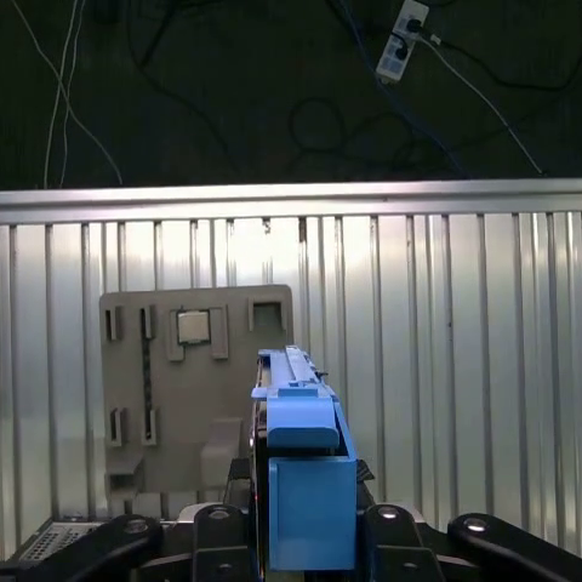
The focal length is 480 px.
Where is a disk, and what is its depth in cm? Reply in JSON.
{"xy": [297, 412], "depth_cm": 12.0}
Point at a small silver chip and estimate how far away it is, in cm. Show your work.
Pixel: (194, 325)
Endpoints: (177, 327), (209, 327)
Size in pixels = 209 - 177 = 32 px
Physical size ≈ 3.3 cm
Depth = focal length · physical size / size in pixels = 480 · 3.3 / 32 = 49.5 cm
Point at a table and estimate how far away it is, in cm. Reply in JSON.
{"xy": [485, 364], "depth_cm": 53.5}
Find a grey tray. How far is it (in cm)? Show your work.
Pixel: (153, 364)
Endpoints: (194, 288), (203, 489)
Size in pixels = √((203 - 194)² + (489 - 288)²) = 201 px
Physical size ≈ 21.6 cm
Depth = focal length · physical size / size in pixels = 480 · 21.6 / 201 = 51.6 cm
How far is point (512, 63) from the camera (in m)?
1.40
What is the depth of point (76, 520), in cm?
51.1
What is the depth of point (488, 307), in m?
0.54
